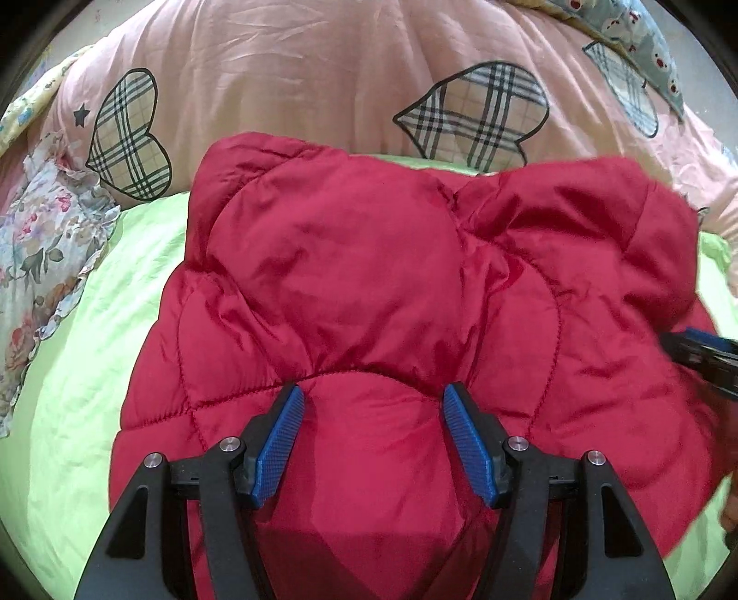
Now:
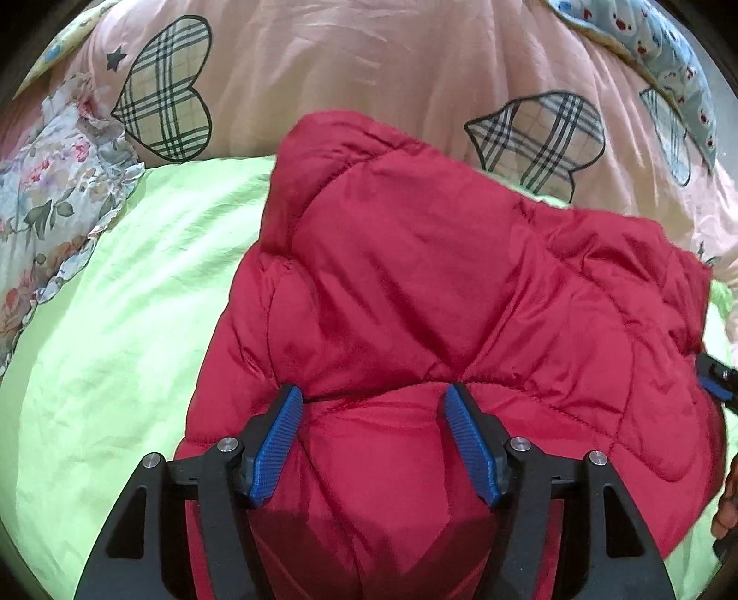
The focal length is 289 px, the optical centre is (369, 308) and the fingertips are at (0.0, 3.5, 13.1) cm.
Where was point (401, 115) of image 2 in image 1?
[333, 124]
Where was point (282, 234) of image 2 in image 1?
[197, 252]
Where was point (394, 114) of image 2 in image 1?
[326, 124]
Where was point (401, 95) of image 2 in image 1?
[328, 105]
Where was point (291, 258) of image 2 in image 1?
[210, 271]
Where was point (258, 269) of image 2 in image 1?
[183, 285]
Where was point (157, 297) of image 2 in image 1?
[136, 320]
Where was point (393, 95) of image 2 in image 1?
[321, 107]
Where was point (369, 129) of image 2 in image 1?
[264, 146]
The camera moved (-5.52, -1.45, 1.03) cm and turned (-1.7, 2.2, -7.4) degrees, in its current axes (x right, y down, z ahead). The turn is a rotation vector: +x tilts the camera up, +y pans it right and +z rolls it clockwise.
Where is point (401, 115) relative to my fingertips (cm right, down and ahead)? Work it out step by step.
Same point in image 1: (333, 124)
Lens distortion: too large to triangulate
Depth ≈ 24.4 cm
Right of the camera ≈ 3.3 cm
Down from the camera ≈ -19.5 cm
Offset = (right, down, depth) - fingertips = (3.3, -19.5, 24.4) - (0.0, 3.5, 13.1) = (3.3, -23.0, 11.3) cm
Between the fingers? no
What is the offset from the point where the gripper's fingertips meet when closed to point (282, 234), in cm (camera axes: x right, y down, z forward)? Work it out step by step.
Same point in image 1: (197, 252)
Lens distortion: too large to triangulate
Depth ≈ 13.7 cm
Right of the camera ≈ -4.3 cm
Down from the camera ≈ -3.7 cm
Offset = (right, down, depth) - fingertips = (-4.3, -3.7, 13.7) - (0.0, 3.5, 13.1) = (-4.3, -7.2, 0.6) cm
Between the fingers? no
